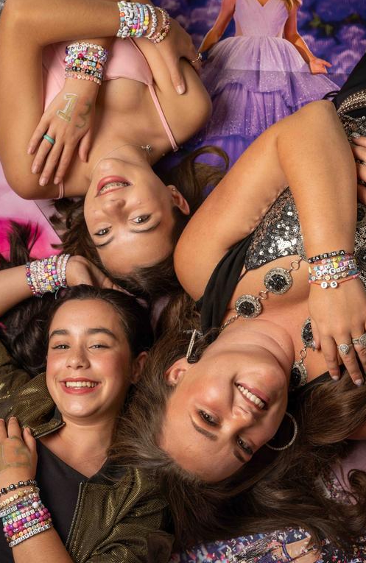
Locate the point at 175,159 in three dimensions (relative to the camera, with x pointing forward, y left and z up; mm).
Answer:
(2788, 31, 511)

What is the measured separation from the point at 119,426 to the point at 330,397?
0.66 meters

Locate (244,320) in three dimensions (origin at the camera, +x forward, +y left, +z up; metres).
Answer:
(2.03, -0.19, -0.12)

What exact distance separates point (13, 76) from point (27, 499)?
4.74ft

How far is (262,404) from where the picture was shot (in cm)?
177

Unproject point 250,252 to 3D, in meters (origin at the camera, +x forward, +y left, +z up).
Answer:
(2.01, -0.20, 0.09)

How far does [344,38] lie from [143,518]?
6.99 ft

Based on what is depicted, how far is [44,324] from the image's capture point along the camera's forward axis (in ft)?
8.15

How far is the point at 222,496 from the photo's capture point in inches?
80.6

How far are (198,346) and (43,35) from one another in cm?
123

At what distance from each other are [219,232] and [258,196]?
16cm

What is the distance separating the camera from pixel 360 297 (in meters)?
1.79

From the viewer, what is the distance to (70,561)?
1853 mm

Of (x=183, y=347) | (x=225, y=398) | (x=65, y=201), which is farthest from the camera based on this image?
(x=65, y=201)

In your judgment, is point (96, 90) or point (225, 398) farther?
point (96, 90)

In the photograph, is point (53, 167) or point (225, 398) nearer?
point (225, 398)

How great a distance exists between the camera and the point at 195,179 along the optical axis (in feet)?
8.69

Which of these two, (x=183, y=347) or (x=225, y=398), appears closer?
(x=225, y=398)

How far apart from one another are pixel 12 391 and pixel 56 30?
1.27 m

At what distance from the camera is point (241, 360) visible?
1.79 meters

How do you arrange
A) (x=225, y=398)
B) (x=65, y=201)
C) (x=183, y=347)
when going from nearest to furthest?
(x=225, y=398) < (x=183, y=347) < (x=65, y=201)

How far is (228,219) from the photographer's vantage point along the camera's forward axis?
6.61 feet

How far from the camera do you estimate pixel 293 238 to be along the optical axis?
1925 millimetres
